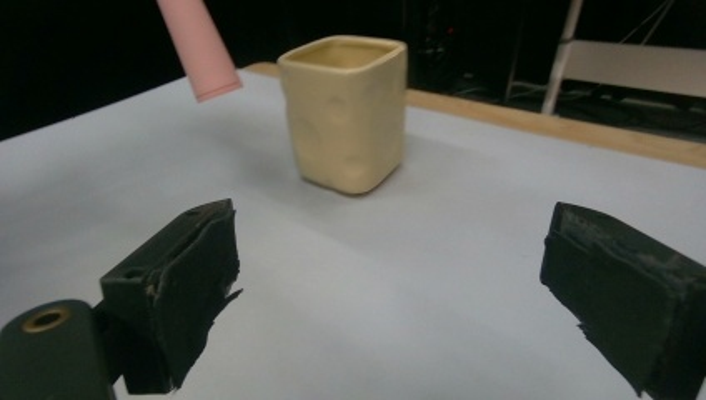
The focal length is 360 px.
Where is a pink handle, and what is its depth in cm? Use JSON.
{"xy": [200, 44], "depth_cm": 21.6}
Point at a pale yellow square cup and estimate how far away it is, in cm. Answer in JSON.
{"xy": [345, 112], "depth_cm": 26.2}
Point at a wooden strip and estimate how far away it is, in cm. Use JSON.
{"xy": [585, 127], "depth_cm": 42.9}
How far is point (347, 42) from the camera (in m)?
0.32
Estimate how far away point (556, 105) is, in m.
1.78
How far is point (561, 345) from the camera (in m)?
0.20
